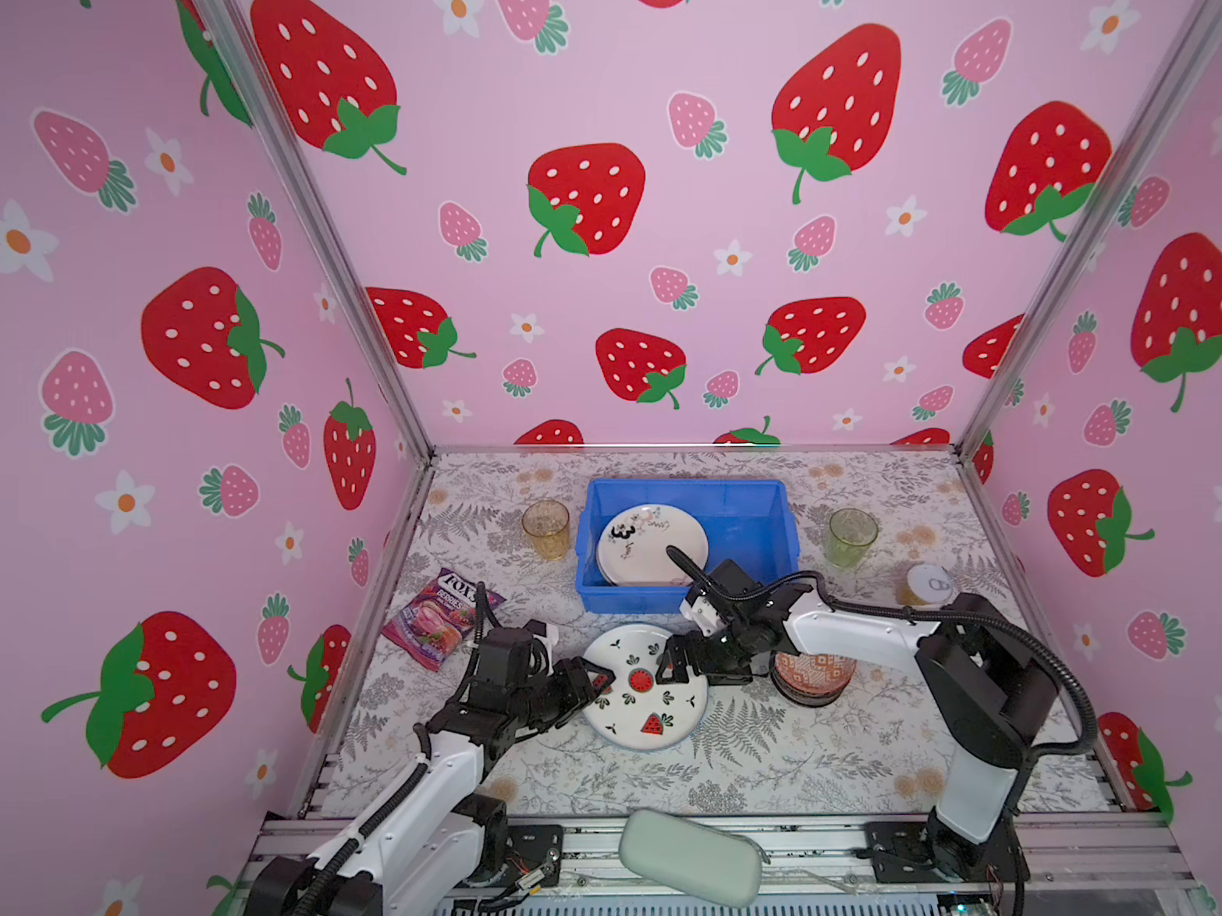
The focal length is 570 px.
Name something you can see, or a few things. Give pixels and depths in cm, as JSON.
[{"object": "green glass cup", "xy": [847, 546], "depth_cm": 98.6}, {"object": "aluminium front rail", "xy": [796, 850], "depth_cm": 77.3}, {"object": "dark bottom bowl", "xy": [803, 698], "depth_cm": 81.6}, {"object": "grey-green pouch", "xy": [682, 852], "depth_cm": 73.3}, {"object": "amber glass cup", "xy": [548, 532], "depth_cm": 97.7}]
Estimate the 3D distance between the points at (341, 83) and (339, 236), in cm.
21.8
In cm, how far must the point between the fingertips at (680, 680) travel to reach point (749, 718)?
12.1
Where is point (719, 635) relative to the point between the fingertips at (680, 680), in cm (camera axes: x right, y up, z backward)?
5.2, 8.9, 8.4
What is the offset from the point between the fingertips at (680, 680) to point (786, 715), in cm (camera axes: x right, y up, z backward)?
16.4, -5.5, -0.3
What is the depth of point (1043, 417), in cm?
103.3
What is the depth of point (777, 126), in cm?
80.8
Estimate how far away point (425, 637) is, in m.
0.94
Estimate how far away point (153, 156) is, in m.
0.62
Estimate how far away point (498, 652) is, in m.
0.68
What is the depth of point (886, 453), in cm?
124.5
